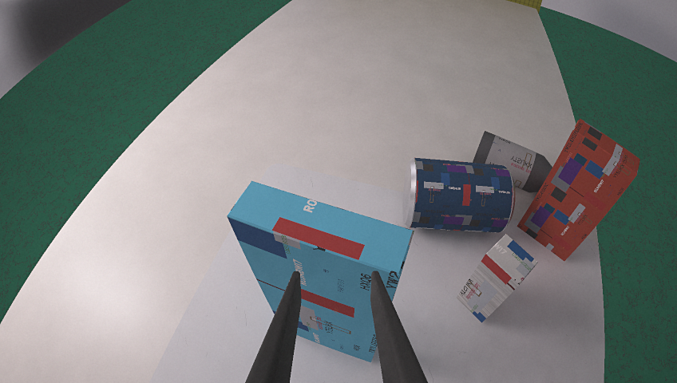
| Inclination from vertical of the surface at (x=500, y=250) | 90° |
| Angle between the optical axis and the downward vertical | 40° |
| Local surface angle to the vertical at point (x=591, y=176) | 0° |
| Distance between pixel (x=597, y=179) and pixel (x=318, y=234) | 27.2 cm |
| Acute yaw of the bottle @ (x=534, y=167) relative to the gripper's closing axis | 32° |
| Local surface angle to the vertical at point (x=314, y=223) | 90° |
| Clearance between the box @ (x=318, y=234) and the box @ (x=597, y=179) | 21.0 cm |
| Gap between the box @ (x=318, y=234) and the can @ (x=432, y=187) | 11.2 cm |
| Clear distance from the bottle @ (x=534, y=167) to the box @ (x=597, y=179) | 2.2 cm |
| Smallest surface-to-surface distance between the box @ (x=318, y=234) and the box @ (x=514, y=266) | 8.7 cm |
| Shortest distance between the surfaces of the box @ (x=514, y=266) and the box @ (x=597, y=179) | 9.5 cm |
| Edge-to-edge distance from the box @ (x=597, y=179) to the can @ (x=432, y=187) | 3.0 cm |
